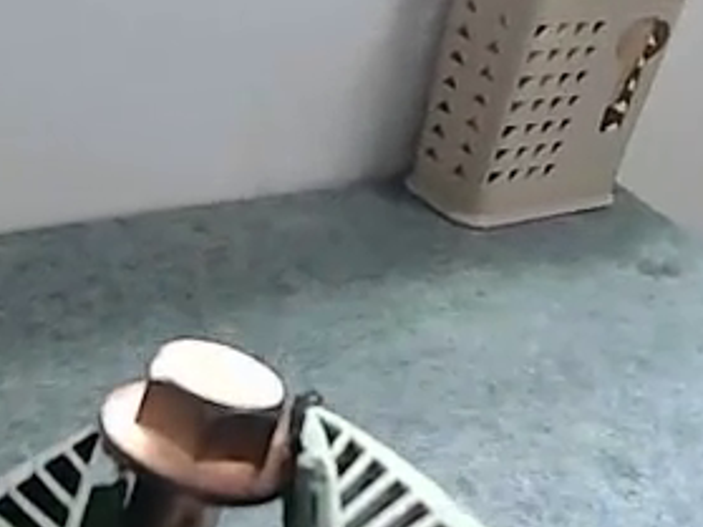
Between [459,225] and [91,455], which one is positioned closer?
[91,455]

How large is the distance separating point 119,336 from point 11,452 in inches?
3.88

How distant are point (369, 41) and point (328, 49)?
0.03 m

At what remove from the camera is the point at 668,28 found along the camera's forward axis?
723mm

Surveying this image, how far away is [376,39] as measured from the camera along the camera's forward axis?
0.68 meters

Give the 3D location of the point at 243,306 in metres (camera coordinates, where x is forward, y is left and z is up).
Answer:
(0.570, 0.054, -0.022)

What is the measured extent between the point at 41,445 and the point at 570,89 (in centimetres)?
40.0

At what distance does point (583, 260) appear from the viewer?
707 mm

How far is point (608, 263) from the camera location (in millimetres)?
711

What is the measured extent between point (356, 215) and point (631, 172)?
29.5cm

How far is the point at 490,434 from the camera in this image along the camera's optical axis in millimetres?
525

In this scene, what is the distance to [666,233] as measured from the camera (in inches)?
30.45

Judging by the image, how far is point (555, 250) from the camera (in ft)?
2.34

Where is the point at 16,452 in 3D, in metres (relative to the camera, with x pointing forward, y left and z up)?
(0.433, 0.131, -0.074)

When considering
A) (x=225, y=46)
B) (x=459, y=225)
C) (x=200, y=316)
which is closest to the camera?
(x=200, y=316)

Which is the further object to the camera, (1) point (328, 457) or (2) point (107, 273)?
(2) point (107, 273)

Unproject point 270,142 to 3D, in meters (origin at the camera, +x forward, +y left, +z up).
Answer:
(0.664, 0.047, 0.071)

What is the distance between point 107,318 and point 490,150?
0.884 feet

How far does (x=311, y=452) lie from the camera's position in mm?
116

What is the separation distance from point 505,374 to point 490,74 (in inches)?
7.64

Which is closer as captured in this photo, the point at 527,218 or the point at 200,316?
the point at 200,316

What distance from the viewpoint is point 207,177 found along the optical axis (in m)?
0.65

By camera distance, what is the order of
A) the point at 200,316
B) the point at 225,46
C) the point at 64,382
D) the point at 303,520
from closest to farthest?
the point at 303,520, the point at 64,382, the point at 200,316, the point at 225,46
